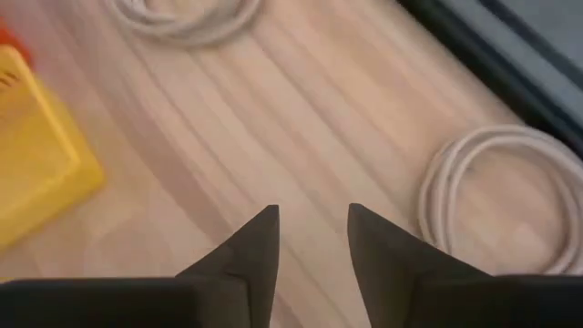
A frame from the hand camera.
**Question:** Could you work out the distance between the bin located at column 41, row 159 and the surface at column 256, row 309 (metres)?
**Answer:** roughly 0.273 m

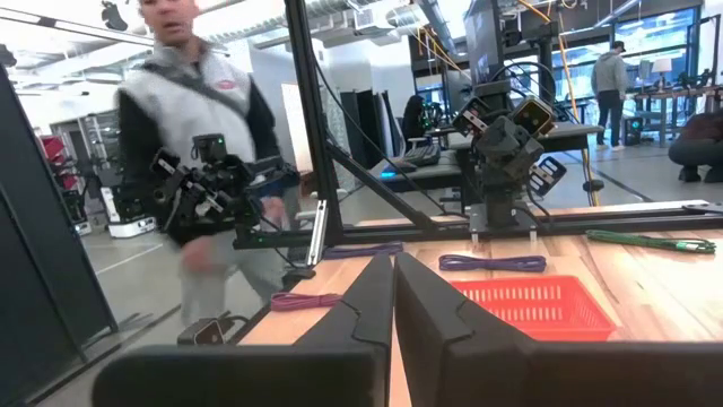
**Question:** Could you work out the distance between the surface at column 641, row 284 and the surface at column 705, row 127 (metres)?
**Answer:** roughly 4.114 m

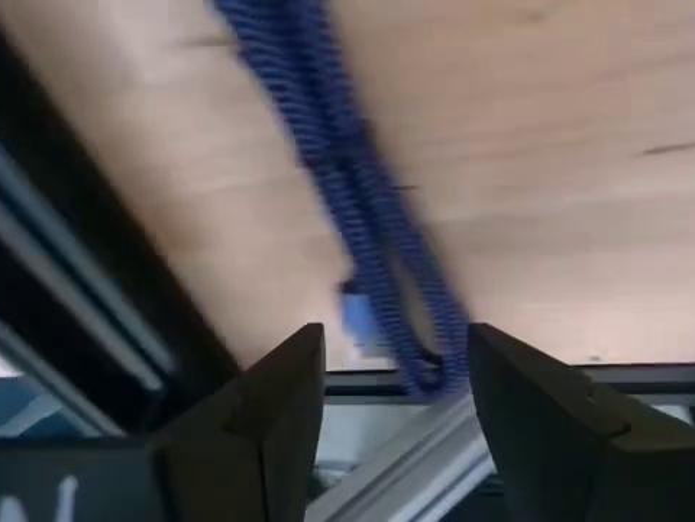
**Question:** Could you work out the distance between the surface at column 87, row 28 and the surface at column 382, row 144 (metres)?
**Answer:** roughly 0.064 m

